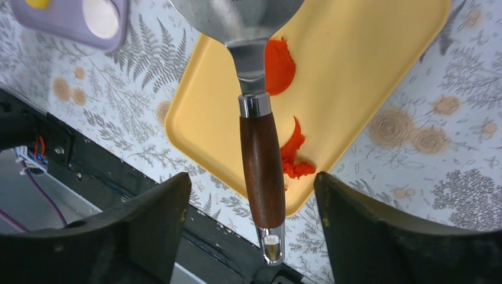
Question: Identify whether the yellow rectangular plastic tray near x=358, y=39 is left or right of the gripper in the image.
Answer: right

